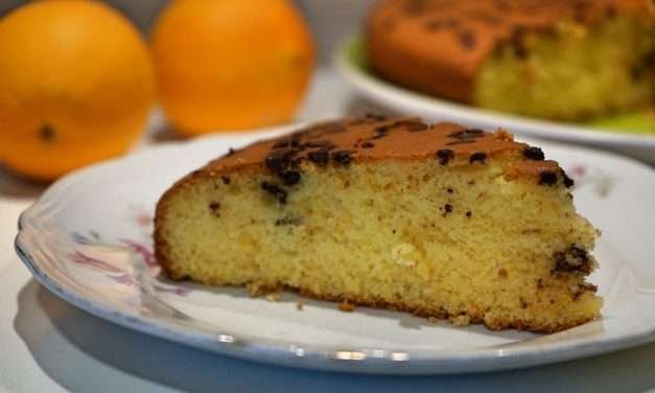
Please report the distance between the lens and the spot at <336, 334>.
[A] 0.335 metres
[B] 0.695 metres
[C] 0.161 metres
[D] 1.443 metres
A
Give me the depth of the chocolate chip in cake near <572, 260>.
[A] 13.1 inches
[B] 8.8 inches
A
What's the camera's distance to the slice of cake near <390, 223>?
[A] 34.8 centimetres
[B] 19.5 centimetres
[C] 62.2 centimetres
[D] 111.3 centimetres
A
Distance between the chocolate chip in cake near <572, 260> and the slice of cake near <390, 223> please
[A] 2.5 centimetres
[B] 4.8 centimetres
B
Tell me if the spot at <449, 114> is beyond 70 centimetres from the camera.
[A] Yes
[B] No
B
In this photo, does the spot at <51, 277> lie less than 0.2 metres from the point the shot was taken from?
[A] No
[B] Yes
A
